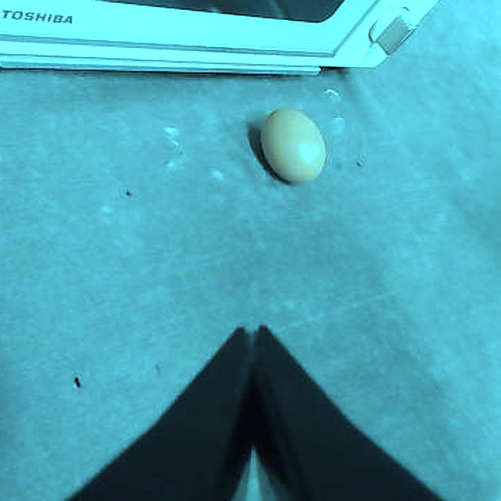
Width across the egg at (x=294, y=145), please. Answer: 4.8 centimetres
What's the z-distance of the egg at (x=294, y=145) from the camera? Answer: 45.9 centimetres
